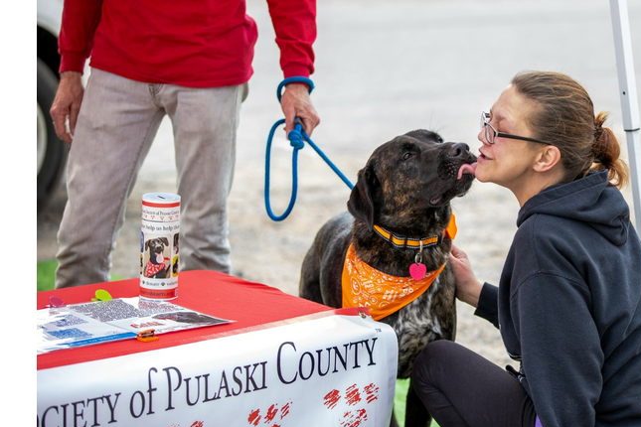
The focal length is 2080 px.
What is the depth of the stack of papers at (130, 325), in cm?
365.4
